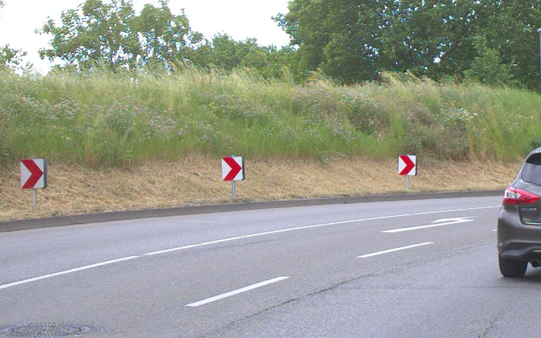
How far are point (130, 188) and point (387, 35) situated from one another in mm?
41099

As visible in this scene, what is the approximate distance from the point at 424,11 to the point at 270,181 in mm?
35319

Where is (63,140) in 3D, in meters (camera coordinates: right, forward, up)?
(-4.28, 31.02, 0.59)

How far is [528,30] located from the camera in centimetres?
6810

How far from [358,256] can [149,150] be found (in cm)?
1444

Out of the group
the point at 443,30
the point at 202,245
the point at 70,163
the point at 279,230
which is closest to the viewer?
the point at 202,245

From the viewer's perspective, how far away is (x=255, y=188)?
34318mm

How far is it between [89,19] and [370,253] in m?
44.5

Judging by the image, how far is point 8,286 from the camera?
14.9 meters

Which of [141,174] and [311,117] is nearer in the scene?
[141,174]

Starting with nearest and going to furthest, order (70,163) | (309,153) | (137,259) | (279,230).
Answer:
1. (137,259)
2. (279,230)
3. (70,163)
4. (309,153)

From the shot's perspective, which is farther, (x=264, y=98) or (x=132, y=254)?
(x=264, y=98)

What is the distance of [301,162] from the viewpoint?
3777 centimetres

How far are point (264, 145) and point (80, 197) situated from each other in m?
8.36

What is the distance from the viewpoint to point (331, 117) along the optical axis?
40802 millimetres

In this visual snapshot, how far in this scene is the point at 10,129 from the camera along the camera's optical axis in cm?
2976

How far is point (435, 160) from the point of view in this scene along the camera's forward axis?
42131mm

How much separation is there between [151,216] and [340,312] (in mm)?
14362

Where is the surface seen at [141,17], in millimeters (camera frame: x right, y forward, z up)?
(-5635, 65700, 6595)

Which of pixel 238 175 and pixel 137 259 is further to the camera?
pixel 238 175

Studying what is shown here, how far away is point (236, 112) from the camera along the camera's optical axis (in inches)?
1497

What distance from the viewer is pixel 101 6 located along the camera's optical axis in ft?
204

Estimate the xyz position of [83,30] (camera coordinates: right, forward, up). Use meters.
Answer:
(-7.84, 62.68, 5.77)
